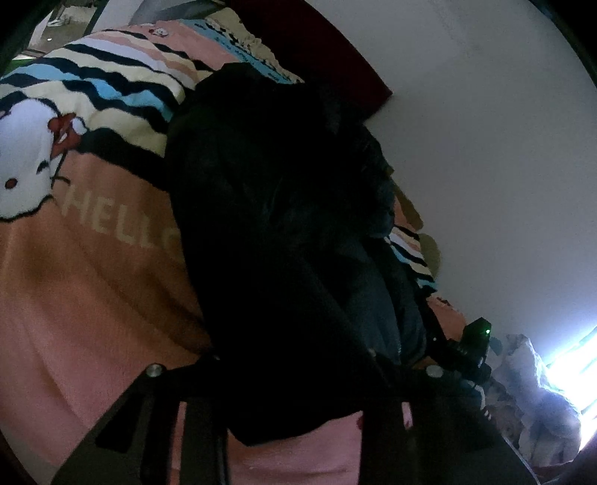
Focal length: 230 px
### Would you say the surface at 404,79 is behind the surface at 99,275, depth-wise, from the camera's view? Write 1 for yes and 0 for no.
1

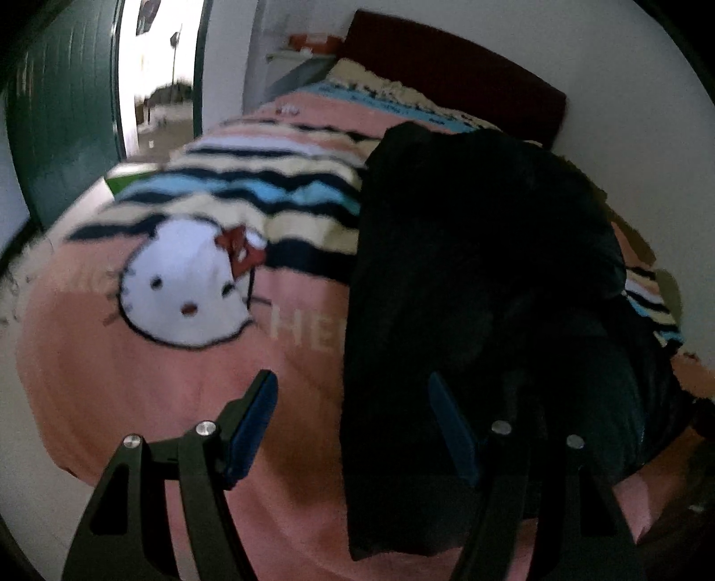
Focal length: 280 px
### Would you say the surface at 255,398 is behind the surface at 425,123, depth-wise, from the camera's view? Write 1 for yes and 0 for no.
0

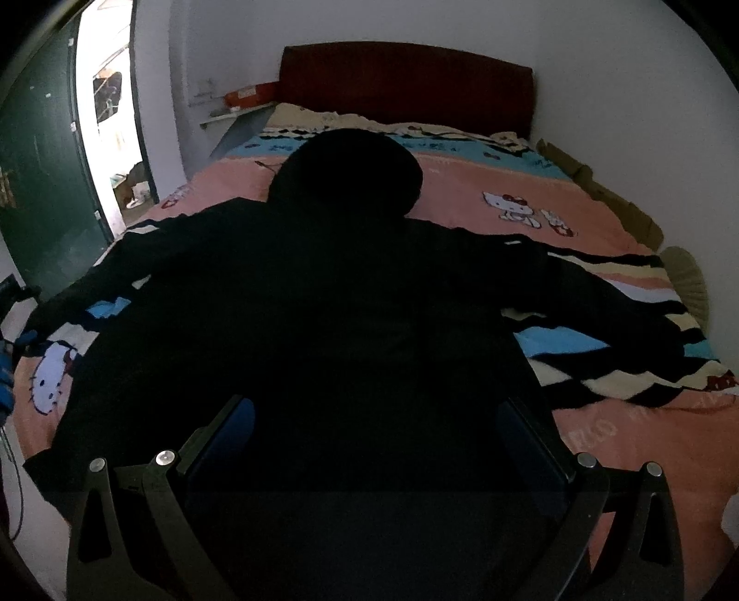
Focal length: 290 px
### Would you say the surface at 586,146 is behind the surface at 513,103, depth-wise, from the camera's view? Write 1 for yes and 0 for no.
0

